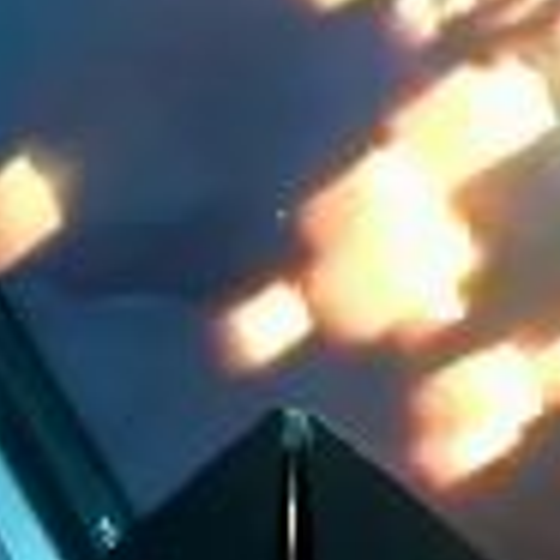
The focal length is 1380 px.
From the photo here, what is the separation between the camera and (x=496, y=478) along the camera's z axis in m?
0.43

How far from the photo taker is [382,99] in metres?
0.46

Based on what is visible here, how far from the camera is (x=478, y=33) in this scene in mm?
453

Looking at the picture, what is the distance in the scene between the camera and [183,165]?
0.47 metres

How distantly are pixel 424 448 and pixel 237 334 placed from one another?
0.241 ft

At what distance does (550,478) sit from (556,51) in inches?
5.38

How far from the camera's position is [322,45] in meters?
0.47

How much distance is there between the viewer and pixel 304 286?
45.5 cm

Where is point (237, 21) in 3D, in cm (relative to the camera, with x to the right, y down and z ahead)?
(-1.5, -9.0, 47.8)

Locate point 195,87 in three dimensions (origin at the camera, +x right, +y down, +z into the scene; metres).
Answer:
(-0.029, -0.067, 0.478)

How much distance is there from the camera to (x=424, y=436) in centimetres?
43.6

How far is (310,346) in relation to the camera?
1.481 ft

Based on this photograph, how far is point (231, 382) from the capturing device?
0.46 meters

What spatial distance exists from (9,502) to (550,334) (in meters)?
0.19

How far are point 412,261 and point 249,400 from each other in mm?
70

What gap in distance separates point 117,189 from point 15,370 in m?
0.07

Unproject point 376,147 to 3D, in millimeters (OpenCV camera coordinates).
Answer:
(32, -44, 456)

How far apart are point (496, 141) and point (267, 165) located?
0.253 ft
